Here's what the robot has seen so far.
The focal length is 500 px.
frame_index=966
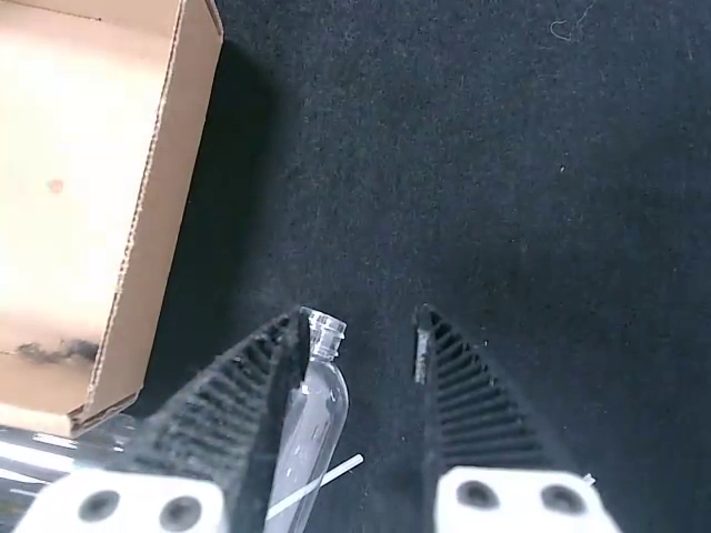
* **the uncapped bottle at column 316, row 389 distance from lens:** 0.192 m
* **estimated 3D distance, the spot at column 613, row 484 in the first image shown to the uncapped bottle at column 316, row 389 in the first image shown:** 0.121 m
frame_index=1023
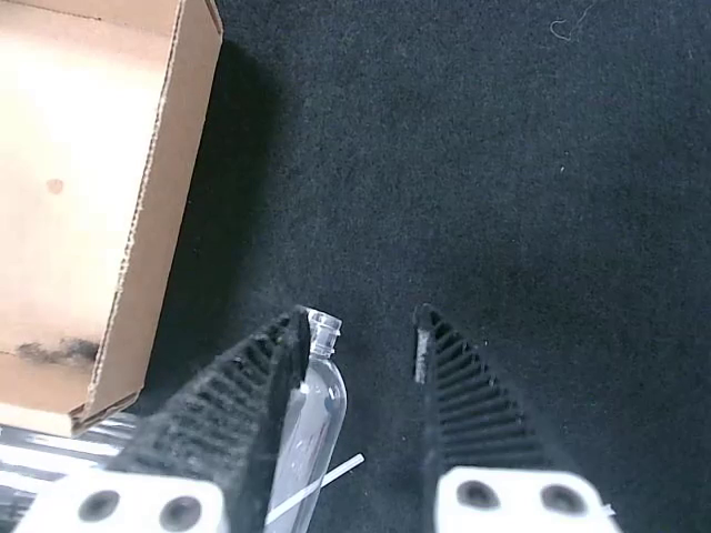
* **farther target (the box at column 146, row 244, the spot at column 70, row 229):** the spot at column 70, row 229
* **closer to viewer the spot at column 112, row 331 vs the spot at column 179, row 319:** the spot at column 112, row 331
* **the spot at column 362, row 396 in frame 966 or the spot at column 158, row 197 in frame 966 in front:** the spot at column 158, row 197 in frame 966
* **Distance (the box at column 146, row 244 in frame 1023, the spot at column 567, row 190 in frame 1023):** 0.160 m
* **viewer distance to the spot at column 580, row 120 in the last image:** 0.206 m
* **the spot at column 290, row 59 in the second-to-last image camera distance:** 0.207 m
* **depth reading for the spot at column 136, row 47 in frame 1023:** 0.204 m
